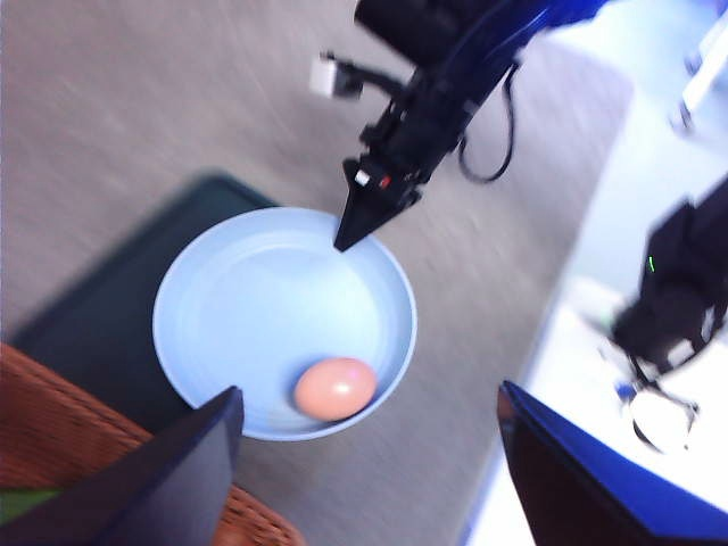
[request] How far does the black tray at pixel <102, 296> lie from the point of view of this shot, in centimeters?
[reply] About 46.1 cm from the camera.
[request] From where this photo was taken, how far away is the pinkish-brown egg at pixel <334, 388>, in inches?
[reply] Roughly 14.9 in.
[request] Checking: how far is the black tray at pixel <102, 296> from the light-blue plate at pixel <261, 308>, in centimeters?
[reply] Approximately 14.3 cm.
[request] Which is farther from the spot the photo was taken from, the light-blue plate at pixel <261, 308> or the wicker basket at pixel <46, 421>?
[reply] That would be the light-blue plate.
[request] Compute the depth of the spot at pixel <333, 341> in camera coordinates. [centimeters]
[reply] 44.8 cm or so.
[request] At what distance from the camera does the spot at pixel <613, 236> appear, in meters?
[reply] 0.614 m, roughly.
